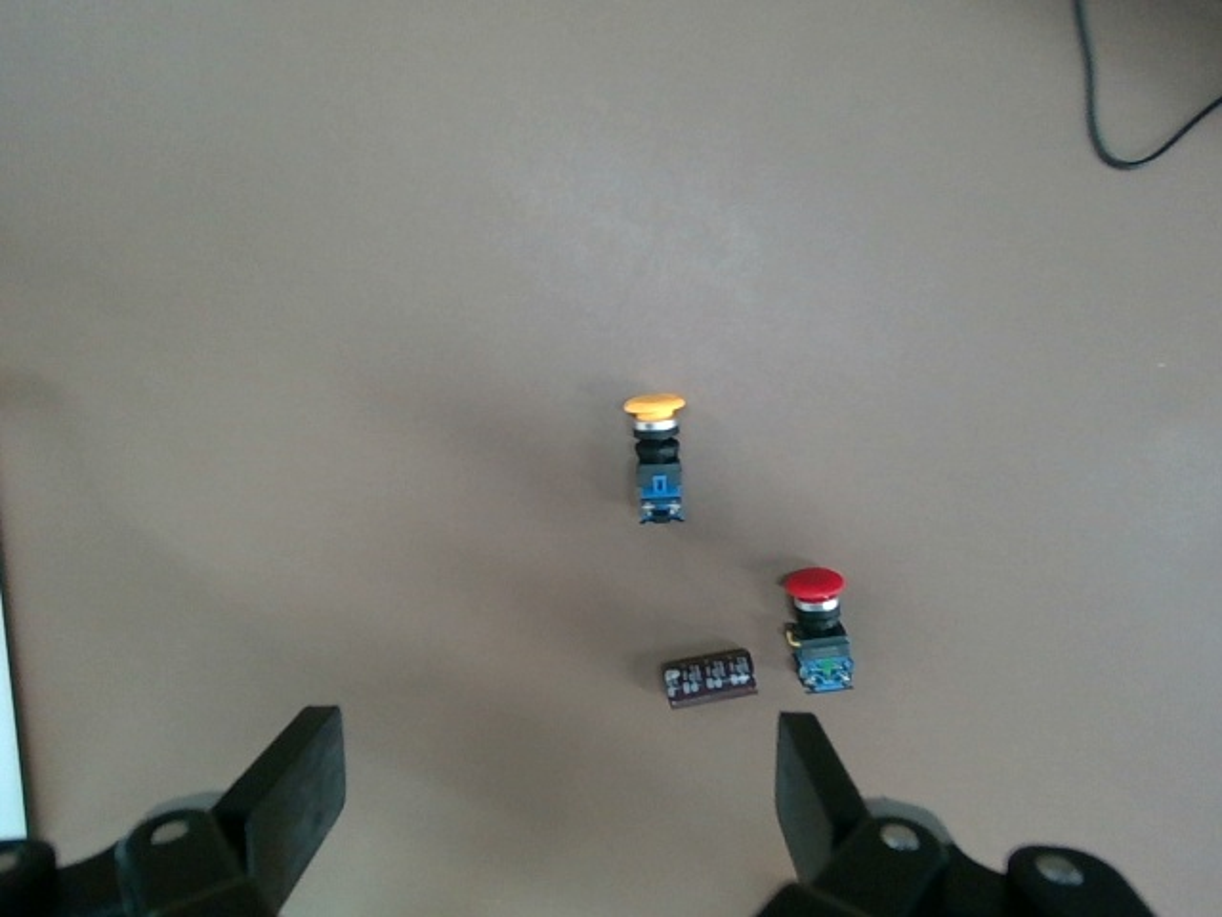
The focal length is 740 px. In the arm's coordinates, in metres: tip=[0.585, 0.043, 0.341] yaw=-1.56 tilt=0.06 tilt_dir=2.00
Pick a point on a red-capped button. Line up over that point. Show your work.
Red-capped button: pixel (816, 583)
Going straight down, the gripper lands at: (622, 477)
Gap right in the picture ~ 0.129 m
Gap up in the picture ~ -0.069 m
Picture right, in the arm's axes = (cos(yaw), sin(yaw)) = (cos(-1.56), sin(-1.56)) = (0.011, -1.000)
Picture up, in the arm's axes = (-sin(yaw), cos(yaw)) = (1.000, 0.011)
Move = gap right * picture right + gap up * picture up = 0.129 * (0.011, -1.000) + (-0.069) * (1.000, 0.011) = (-0.068, -0.130) m
Goal = tip + move = (0.585, 0.043) + (-0.068, -0.130) = (0.517, -0.087) m
Length of the move = sqrt((-0.068)**2 + (-0.130)**2) = 0.147 m
Already lined up (within 0.02 m)? 0.147 >= 0.02, so no
